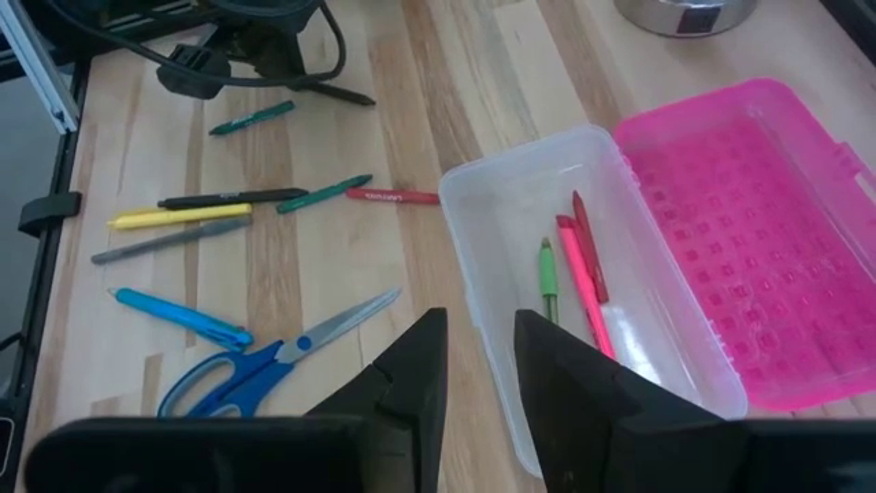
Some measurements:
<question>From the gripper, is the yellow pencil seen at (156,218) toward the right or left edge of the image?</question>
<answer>left</answer>
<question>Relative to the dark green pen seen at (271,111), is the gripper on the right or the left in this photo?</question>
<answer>right</answer>
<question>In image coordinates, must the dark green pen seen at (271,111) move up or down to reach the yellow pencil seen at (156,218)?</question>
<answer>down</answer>
